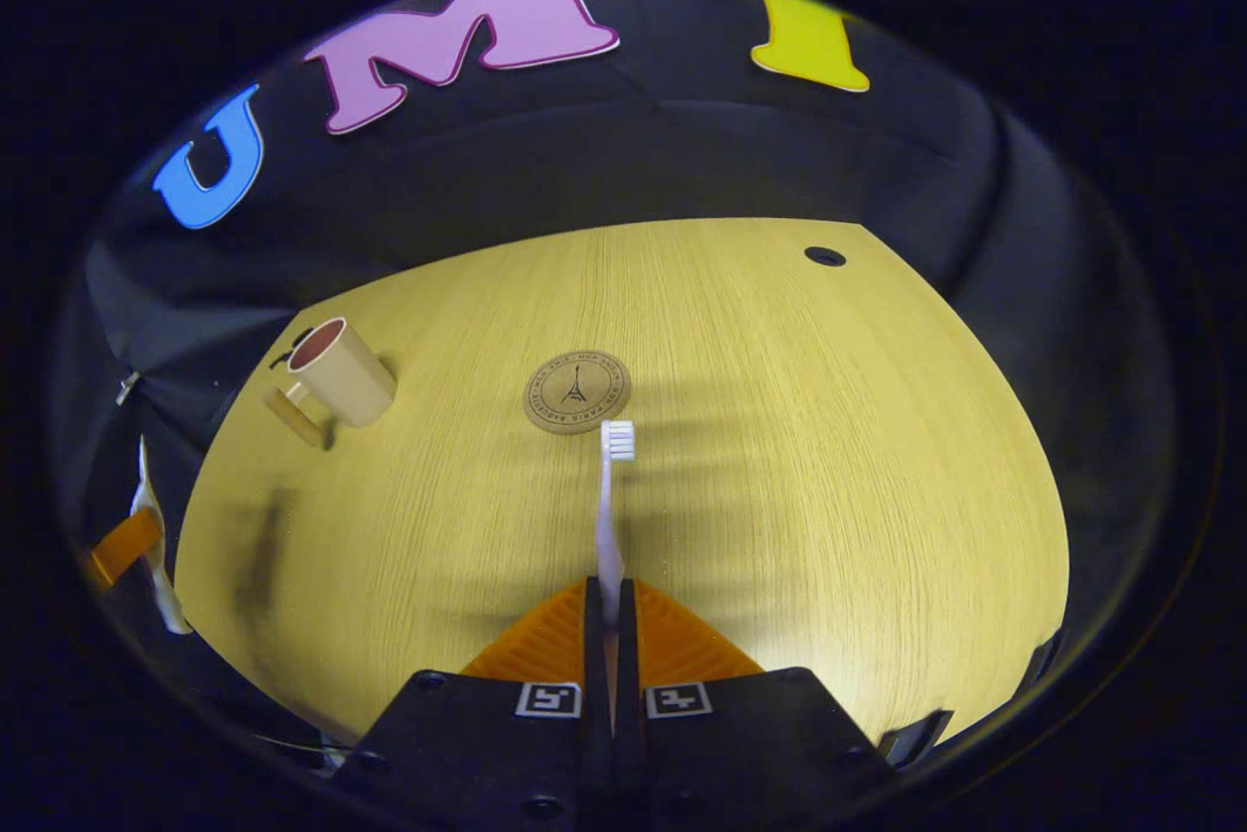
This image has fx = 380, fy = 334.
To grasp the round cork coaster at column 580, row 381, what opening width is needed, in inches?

~3.5 in.

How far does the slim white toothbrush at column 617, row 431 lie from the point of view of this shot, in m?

~0.184 m.

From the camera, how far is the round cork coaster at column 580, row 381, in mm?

~315 mm.

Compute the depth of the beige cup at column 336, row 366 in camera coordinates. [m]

~0.282 m.

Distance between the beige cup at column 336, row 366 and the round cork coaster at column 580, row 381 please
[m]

~0.227 m.

